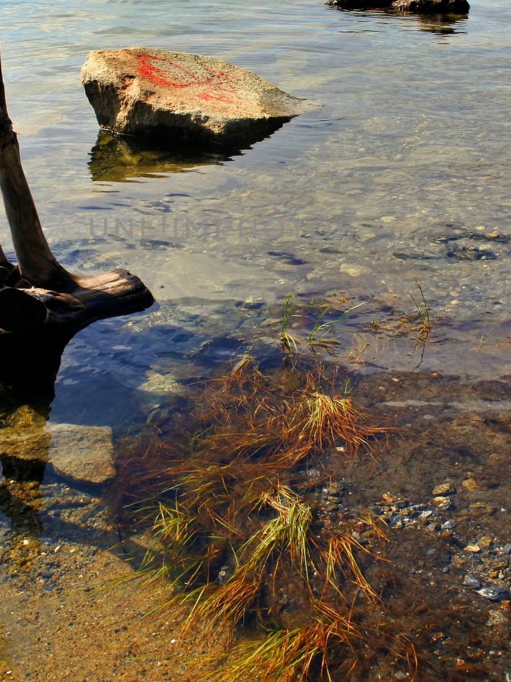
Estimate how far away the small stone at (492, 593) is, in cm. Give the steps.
Edge pixels: (477, 589), (510, 598)
Actual span ≈ 13.7 cm
Span in pixels = √((510 - 477)² + (598 - 589)²) = 34 px
Focal length ≈ 820 px
Depth = focal length × actual span / span in pixels = 820 × 13.7 / 34 = 330.4 cm
